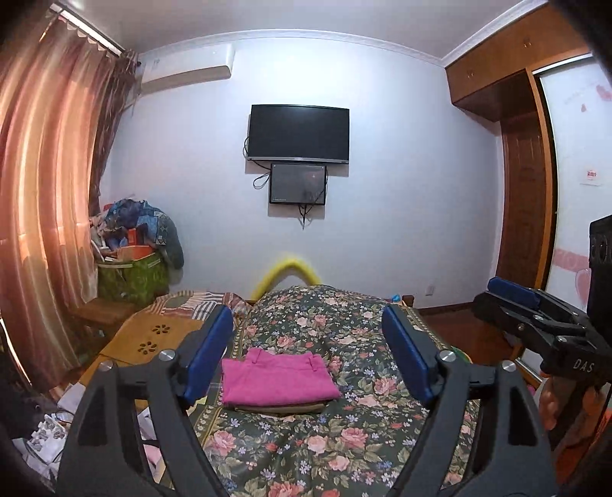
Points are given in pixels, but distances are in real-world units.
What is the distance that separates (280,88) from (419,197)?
141.7cm

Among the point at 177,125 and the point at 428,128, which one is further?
the point at 428,128

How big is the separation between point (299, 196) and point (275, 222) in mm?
266

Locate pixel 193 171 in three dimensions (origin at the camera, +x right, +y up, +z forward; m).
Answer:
(-0.864, 0.578, 1.577)

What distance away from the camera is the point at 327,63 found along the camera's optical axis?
1.488 metres

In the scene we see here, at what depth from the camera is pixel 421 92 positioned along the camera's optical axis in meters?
1.583

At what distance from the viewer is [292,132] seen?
1.526m

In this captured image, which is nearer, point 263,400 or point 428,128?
point 263,400

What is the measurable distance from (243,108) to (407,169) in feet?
4.521

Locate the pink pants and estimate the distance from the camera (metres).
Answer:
(277,378), 0.471 metres

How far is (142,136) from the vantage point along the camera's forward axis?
4.830ft

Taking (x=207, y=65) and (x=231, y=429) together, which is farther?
(x=207, y=65)

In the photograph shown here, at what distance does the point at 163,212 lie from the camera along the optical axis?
1.474 metres

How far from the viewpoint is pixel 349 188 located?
5.585 feet

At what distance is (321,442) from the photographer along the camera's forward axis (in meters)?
0.320

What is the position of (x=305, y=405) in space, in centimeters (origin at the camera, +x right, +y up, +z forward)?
(-0.2, -34.3, 42.5)

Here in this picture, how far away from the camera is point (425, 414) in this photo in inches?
14.24

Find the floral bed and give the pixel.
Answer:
[344, 451]

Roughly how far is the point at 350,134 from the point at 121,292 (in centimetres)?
201.5
